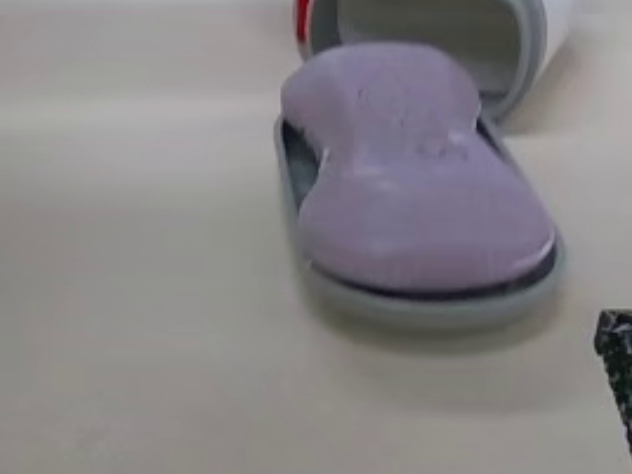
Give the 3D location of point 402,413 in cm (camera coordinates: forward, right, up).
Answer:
(18.1, 1.6, -3.5)

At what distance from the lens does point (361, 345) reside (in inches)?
7.87

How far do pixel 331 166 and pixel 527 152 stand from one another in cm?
7.7

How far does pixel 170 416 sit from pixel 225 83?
160mm

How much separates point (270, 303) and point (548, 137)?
4.47 inches

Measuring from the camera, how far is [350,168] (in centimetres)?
21.4

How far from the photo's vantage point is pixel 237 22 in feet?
1.17

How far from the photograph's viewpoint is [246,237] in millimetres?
236

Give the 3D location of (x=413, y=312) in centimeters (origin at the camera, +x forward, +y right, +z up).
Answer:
(19.5, 2.0, -1.6)

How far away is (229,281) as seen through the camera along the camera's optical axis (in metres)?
0.22

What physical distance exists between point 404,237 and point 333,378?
3.3 centimetres

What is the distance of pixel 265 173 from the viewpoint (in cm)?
26.3

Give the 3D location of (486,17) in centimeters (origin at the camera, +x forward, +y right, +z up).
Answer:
(28.5, 5.0, 6.5)

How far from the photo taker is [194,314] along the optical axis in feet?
0.68

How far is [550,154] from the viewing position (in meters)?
0.27

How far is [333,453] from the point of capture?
17.1 centimetres
